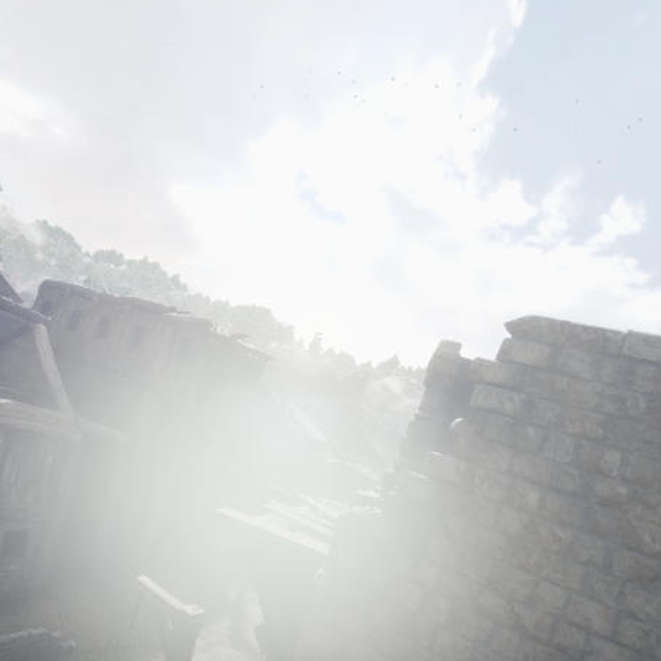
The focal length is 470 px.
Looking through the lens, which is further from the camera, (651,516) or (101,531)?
(101,531)

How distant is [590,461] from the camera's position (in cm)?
669

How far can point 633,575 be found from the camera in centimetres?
617

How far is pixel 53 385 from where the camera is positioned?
1525cm

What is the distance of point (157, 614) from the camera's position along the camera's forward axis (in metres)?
7.06

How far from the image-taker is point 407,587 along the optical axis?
278 inches

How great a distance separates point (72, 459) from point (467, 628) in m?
13.0

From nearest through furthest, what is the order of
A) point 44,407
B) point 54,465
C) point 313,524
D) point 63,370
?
point 313,524
point 54,465
point 44,407
point 63,370

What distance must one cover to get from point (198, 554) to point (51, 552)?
9.01 metres

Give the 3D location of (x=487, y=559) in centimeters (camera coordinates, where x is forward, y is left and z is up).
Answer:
(679, -233, -345)

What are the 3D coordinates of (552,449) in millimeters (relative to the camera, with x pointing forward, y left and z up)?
(6895, -3214, -1797)

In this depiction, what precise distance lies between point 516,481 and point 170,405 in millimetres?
15252

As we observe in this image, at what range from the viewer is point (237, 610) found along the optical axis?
17615 millimetres

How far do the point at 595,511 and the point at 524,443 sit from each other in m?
1.26

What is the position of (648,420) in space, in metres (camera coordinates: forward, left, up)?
(6.59, -4.33, -1.29)

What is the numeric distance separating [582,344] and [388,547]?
14.1ft

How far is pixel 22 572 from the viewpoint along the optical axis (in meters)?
13.4

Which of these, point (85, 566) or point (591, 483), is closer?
point (591, 483)

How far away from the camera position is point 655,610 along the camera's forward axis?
19.6 feet

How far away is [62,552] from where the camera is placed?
16822 millimetres

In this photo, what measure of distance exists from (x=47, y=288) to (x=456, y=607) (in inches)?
892

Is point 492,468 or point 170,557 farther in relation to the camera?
point 170,557

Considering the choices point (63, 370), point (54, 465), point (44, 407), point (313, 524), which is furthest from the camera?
point (63, 370)
